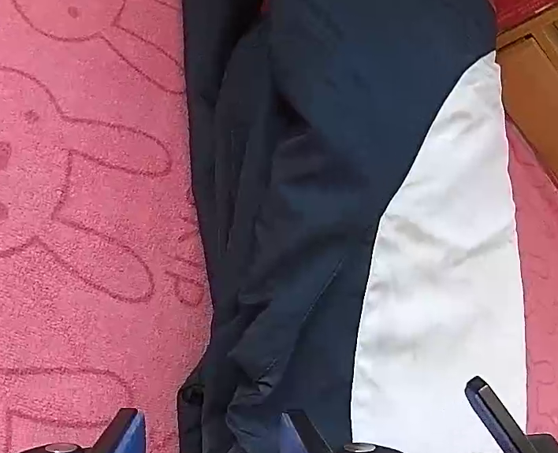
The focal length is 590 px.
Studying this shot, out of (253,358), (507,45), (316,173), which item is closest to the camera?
(253,358)

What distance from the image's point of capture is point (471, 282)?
0.936 ft

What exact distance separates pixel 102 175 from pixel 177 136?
4.6 cm

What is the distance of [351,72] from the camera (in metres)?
0.235

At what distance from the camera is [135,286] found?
8.61 inches

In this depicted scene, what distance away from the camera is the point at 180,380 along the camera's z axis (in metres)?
0.219

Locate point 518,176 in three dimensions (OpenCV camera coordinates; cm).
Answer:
(23.2, -5.2, 53.7)

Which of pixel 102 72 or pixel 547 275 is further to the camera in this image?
pixel 547 275

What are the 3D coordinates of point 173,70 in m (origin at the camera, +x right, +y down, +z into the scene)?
(-0.048, -0.074, 0.269)

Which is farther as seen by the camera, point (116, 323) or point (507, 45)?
point (507, 45)

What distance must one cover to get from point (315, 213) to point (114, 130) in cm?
8.9

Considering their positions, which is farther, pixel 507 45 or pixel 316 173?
pixel 507 45

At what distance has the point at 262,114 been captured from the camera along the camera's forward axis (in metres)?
0.235

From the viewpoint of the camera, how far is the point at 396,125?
0.244 meters

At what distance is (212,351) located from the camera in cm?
21.0

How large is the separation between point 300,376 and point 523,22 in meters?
0.410

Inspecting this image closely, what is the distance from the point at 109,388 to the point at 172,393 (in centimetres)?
2.7

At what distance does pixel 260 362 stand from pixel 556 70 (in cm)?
45.0

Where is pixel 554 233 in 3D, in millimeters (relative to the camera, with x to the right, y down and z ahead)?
(287, 2, 569)

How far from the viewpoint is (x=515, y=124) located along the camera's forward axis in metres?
0.554

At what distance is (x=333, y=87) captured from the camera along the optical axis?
22.8cm

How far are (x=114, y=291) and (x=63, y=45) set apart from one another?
0.352 feet

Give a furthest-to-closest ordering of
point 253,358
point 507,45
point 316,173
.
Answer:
point 507,45 > point 316,173 > point 253,358
